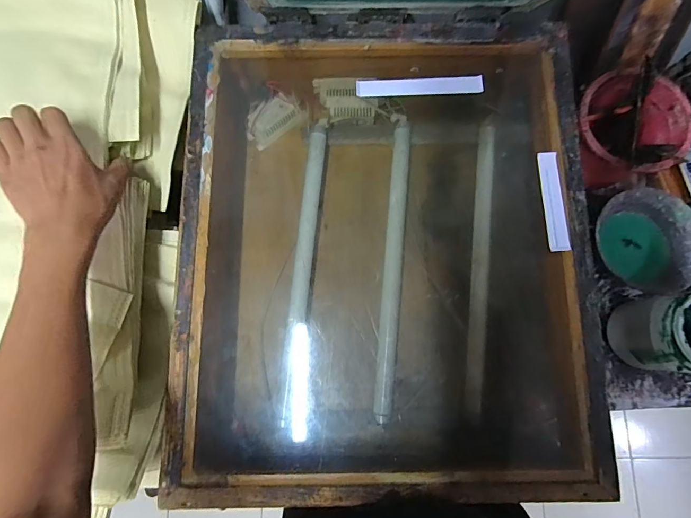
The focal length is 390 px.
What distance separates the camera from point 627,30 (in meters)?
0.586

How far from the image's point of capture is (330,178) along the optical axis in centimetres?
63.4

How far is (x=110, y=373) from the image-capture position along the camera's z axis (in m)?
0.437

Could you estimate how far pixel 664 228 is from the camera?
0.595 metres

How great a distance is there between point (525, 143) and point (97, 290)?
0.623 metres

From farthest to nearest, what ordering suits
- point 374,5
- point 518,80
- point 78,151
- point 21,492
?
point 518,80
point 374,5
point 78,151
point 21,492

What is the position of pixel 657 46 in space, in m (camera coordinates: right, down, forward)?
(0.471, -0.320, 0.591)

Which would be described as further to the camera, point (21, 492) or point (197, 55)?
point (197, 55)

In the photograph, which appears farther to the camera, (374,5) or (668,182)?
(668,182)

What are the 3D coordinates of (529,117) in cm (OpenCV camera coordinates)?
(28.2, -21.7, 60.2)

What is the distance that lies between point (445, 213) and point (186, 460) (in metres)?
0.481

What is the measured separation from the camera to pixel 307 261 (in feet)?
1.872

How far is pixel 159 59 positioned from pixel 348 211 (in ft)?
1.084

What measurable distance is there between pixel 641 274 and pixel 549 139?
26.3cm

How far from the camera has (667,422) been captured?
132.1cm

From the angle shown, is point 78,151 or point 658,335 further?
point 658,335

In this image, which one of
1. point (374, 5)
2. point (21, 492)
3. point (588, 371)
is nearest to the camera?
point (21, 492)

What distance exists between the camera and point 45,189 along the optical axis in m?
0.367

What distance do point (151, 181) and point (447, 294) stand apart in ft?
1.427

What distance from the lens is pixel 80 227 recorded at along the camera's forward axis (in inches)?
14.44

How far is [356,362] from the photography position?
1.793 ft

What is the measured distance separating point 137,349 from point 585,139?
62.8cm

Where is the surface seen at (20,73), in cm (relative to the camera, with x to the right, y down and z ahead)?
(-36.9, -21.1, 45.9)
